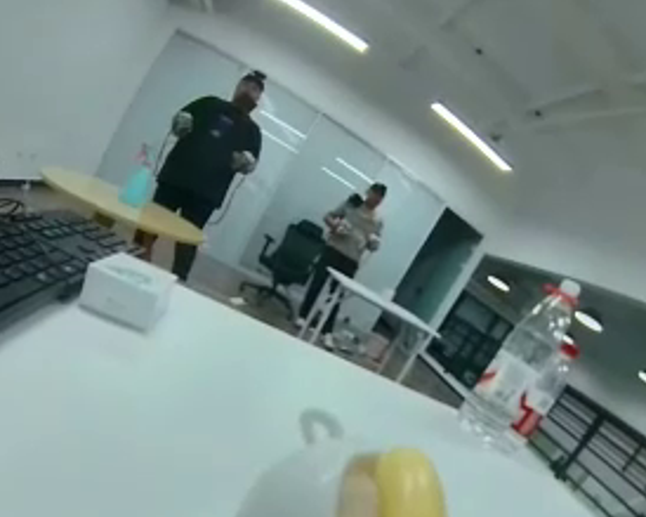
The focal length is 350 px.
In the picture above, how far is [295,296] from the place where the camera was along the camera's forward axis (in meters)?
4.650

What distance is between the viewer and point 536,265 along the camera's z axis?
4.215m

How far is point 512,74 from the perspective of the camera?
3851 millimetres

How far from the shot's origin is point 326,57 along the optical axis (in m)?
4.789

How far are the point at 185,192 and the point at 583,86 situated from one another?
3.783m

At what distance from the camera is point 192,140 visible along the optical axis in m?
2.468

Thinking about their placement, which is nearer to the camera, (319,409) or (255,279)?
(319,409)

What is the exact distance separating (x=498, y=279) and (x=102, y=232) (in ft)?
18.708

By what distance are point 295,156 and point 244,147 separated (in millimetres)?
2343

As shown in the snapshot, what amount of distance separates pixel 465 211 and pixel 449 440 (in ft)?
17.877

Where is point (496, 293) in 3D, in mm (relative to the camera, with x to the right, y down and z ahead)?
(2754, 456, 5282)

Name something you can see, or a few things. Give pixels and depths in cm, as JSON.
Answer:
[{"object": "pale soap dish", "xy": [126, 291], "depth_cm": 30.5}]

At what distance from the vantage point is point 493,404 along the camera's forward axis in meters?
0.483

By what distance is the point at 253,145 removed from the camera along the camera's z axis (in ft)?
8.710

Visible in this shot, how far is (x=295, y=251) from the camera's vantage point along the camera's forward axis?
13.676 ft

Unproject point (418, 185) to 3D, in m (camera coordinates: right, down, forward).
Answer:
(1.351, -1.106, 5.232)

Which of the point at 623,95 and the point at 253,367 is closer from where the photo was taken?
the point at 253,367

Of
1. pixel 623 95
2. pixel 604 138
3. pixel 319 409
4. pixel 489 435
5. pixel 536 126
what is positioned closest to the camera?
pixel 319 409
